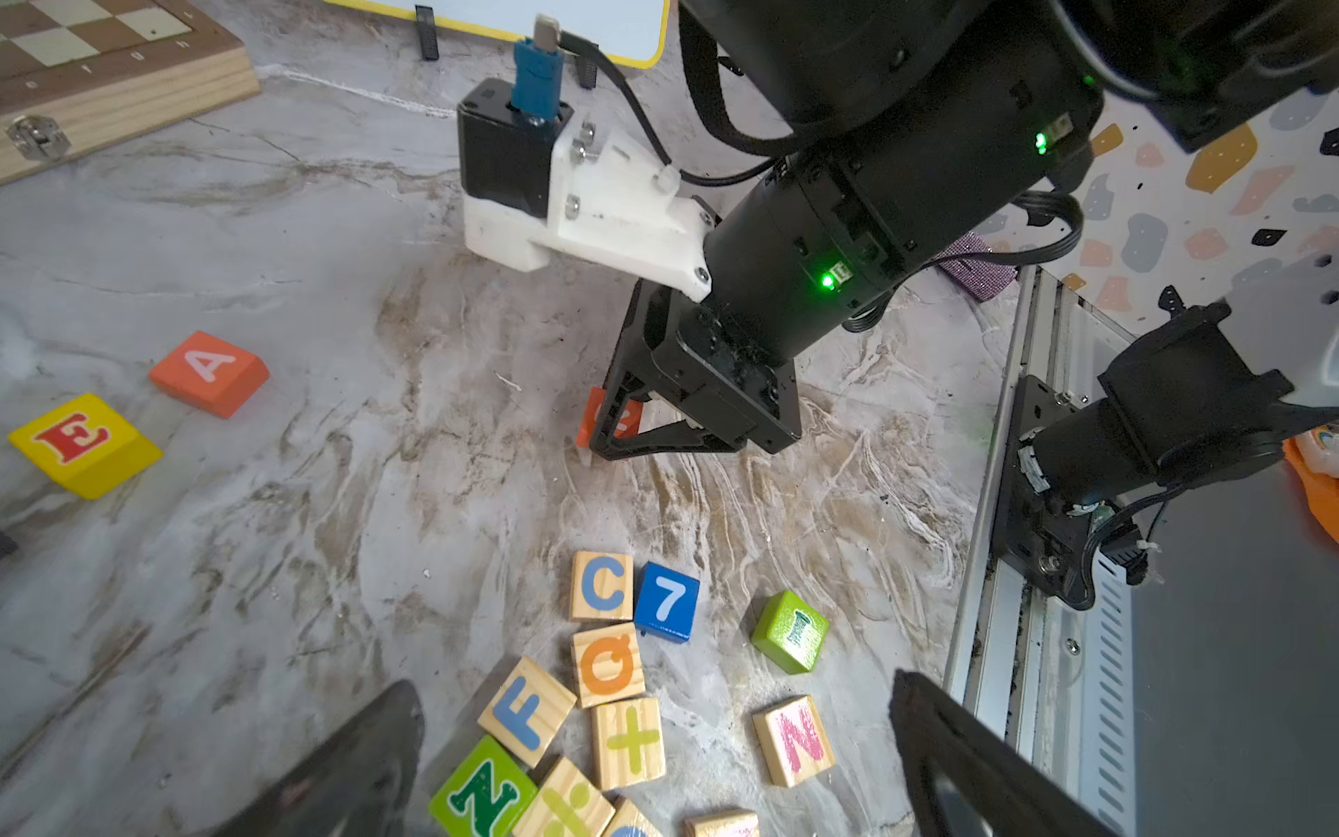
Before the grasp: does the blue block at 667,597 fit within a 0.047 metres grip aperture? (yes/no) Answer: yes
